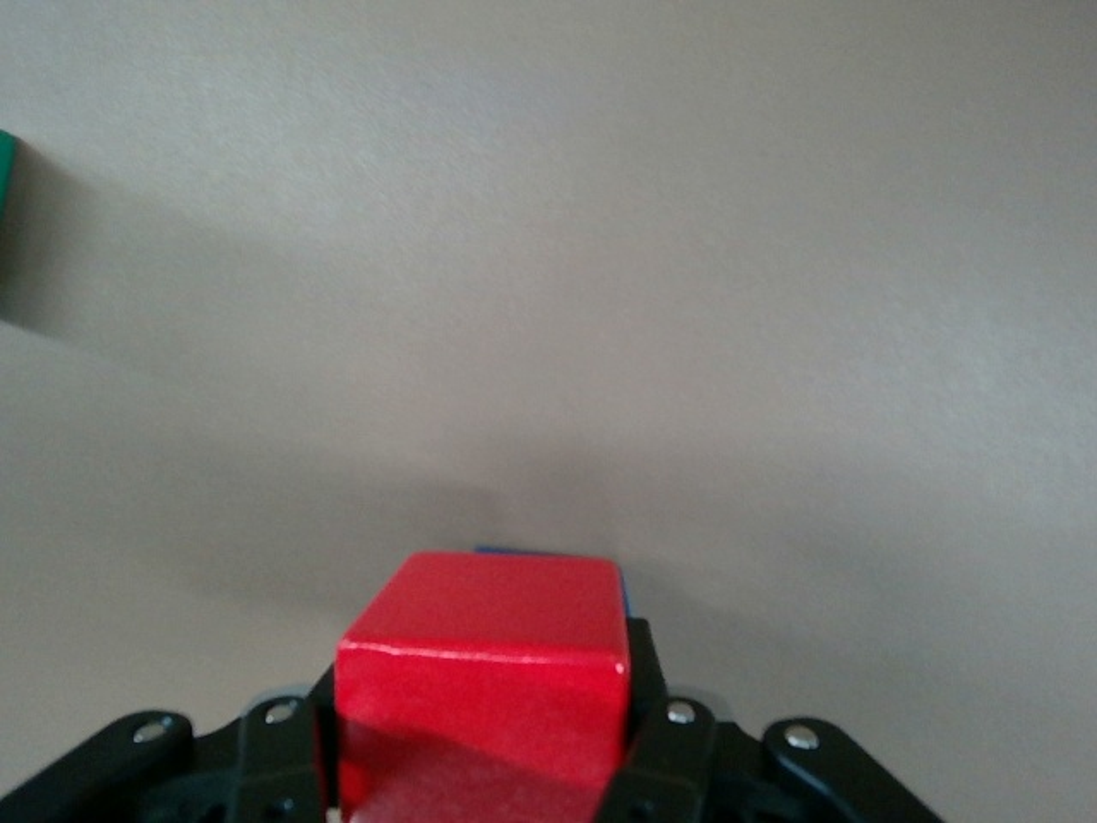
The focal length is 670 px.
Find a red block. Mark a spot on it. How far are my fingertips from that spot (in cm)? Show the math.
Where the fingertips would meet: pixel (509, 655), depth ~ 16.4 cm
Red block: pixel (482, 672), depth ~ 11.6 cm
Forward = object depth - fingertip depth = 11.6 - 16.4 = -4.8 cm
Right of the fingertips ~ -0.2 cm
Down from the fingertips ~ -1.4 cm
Total distance = sqrt(forward**2 + right**2 + down**2) = sqrt((-4.8)**2 + (-0.2)**2 + (-1.4)**2) = 5.0 cm
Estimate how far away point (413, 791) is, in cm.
12.0
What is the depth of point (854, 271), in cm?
20.9
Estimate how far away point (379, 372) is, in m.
0.21
